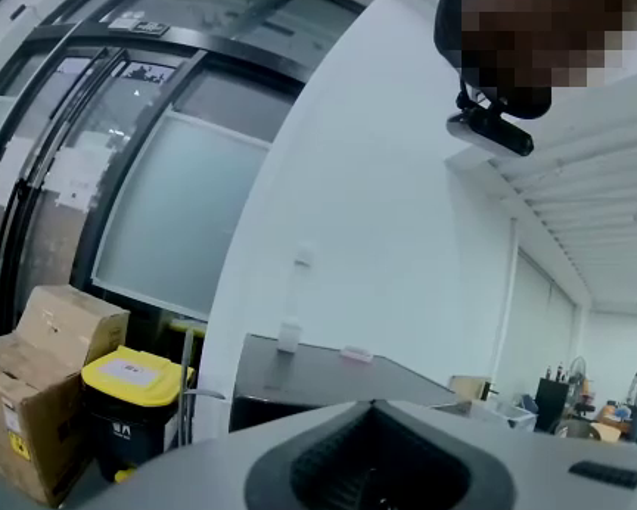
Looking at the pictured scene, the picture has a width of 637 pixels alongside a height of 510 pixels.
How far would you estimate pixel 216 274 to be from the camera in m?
1.335

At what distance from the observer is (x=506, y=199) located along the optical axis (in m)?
1.602

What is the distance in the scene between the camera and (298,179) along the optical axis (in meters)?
1.201

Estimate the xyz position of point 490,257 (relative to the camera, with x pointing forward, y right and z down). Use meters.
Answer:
(1.578, 1.467, -0.032)

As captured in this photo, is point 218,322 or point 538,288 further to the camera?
point 538,288

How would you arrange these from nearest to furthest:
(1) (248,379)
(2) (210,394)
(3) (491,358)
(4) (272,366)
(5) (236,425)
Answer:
(5) (236,425) < (1) (248,379) < (4) (272,366) < (2) (210,394) < (3) (491,358)

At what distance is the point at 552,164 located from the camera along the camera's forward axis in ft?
3.835

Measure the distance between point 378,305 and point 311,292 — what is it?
40.3 cm

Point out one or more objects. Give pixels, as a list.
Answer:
- yellow-lidded bin (130, 404)

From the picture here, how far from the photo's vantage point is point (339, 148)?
4.220 ft

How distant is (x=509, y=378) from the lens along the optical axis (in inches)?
69.22

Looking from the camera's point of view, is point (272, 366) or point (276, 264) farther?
point (276, 264)

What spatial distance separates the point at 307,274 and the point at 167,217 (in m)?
0.945

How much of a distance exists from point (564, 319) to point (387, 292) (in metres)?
4.070

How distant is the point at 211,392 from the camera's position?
0.516 m

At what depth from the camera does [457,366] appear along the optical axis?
4.452ft

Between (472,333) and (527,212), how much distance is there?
1497 mm

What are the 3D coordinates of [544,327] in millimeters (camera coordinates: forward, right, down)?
(2083, 3258, 951)
